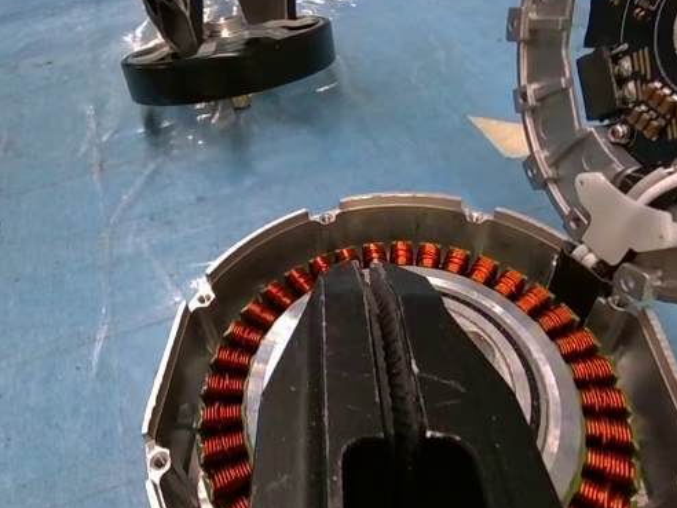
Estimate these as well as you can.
distance camera the motor housing at (281, 258)
Reply in plain English.
Answer:
The camera is 0.130 m from the motor housing at (281, 258).
distance camera point (391, 306)
Reply in plain English.
Answer:
The camera is 0.080 m from point (391, 306).
distance camera point (392, 112)
Reply in plain English.
Answer:
The camera is 0.217 m from point (392, 112).
distance camera point (77, 211)
Reply in plain English.
Answer:
The camera is 0.183 m from point (77, 211).
distance camera point (238, 198)
Reply in plain English.
Answer:
The camera is 0.186 m from point (238, 198).
distance camera point (80, 69)
Reply in plain English.
Answer:
The camera is 0.255 m from point (80, 69).
